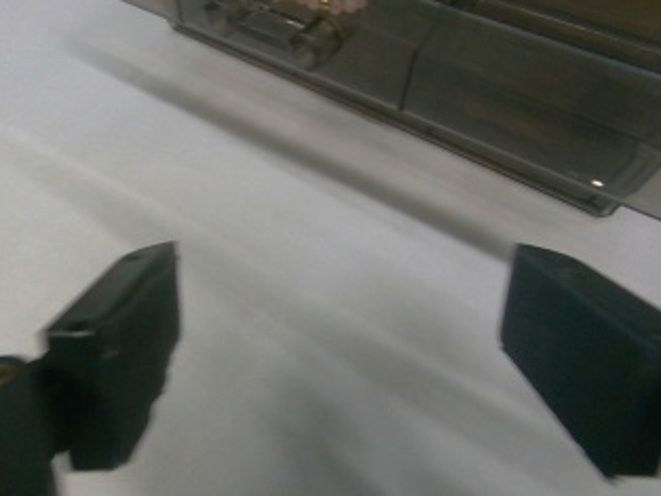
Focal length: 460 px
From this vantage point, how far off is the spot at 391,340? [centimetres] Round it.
16 cm

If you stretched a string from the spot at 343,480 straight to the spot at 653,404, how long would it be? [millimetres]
89 mm

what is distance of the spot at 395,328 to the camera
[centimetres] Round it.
16 cm

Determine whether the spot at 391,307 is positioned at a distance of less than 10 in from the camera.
yes

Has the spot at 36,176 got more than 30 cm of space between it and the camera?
no

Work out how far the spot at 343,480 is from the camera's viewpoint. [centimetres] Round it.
13 cm

